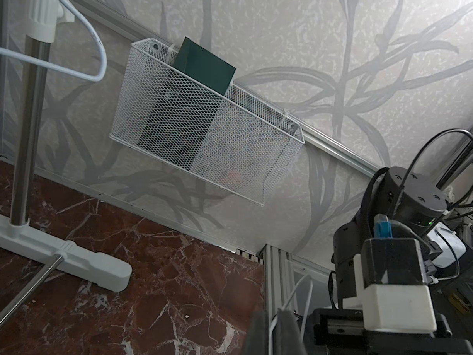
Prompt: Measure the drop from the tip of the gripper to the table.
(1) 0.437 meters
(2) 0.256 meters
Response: (1)

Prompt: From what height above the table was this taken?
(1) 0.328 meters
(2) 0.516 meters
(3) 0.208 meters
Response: (2)

